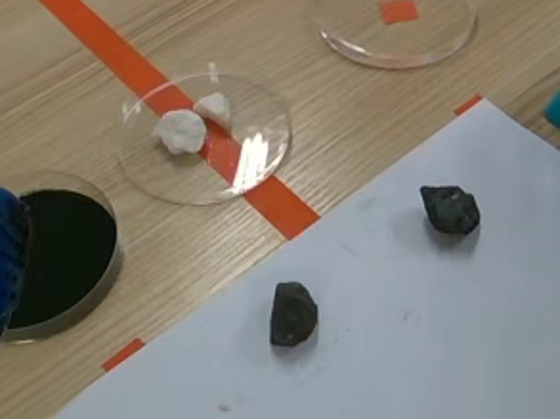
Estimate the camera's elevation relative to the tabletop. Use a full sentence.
The camera is 30.0 centimetres above the tabletop.
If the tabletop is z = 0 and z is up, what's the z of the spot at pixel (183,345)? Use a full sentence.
Relative to the tabletop, the height of the spot at pixel (183,345) is 0.0 centimetres.
